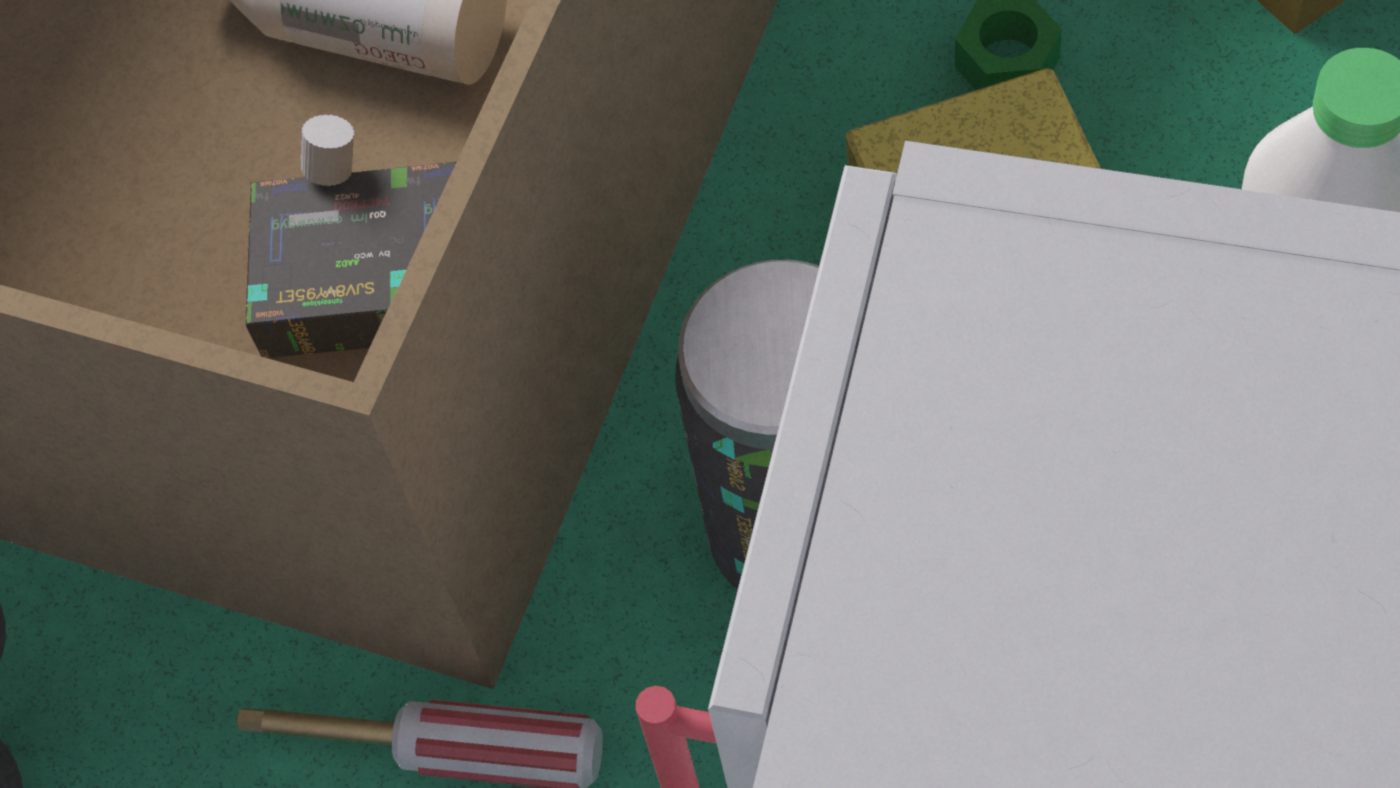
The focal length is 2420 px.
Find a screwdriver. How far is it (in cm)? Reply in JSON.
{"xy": [462, 740], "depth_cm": 87.5}
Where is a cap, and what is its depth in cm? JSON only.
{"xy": [327, 150], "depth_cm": 97.2}
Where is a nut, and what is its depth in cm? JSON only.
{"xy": [1006, 26], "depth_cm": 102.4}
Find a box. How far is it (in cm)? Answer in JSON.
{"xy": [333, 255], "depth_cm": 97.4}
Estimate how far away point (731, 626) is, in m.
0.59
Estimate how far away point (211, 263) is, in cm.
101.2
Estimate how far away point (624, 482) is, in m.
0.95
